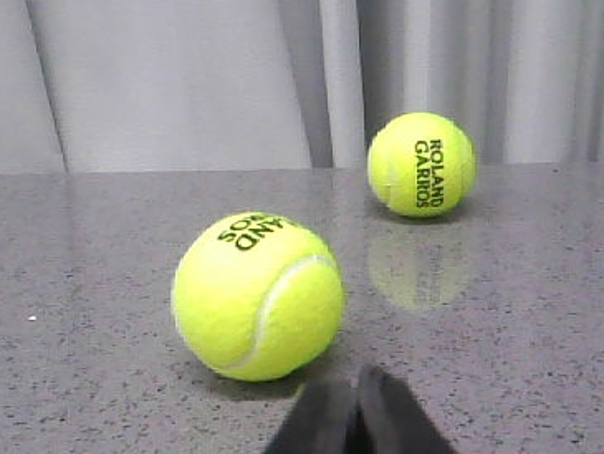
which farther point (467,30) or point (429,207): Point (467,30)
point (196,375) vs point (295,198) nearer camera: Point (196,375)
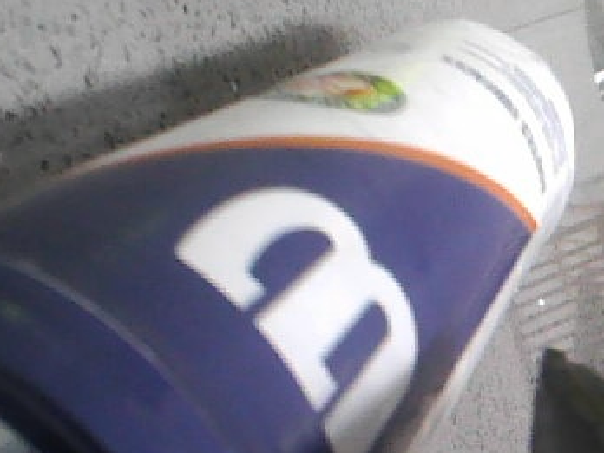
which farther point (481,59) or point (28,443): Point (481,59)
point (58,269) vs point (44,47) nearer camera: Point (58,269)
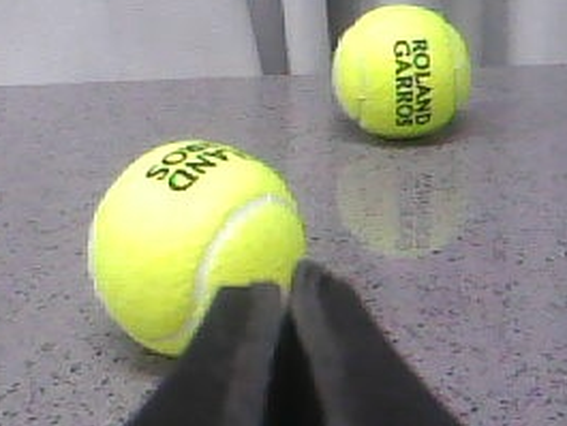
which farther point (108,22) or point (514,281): Point (108,22)
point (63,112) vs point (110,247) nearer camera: Point (110,247)
